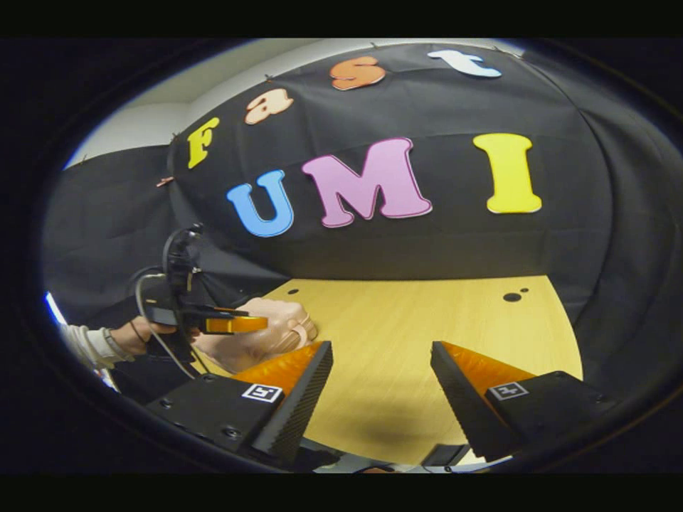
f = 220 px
Compute the depth of pixel (388,166) in camera coordinates. Report lengths in centimeters.
It's 57.4 cm away.
From where this photo was taken, how far away is pixel (373,329)? Report lengths in centimeters.
Looks like 56.8 cm.
camera to pixel (494,284) distance pls
Report lengths in centimeters.
Looks like 58.2 cm.
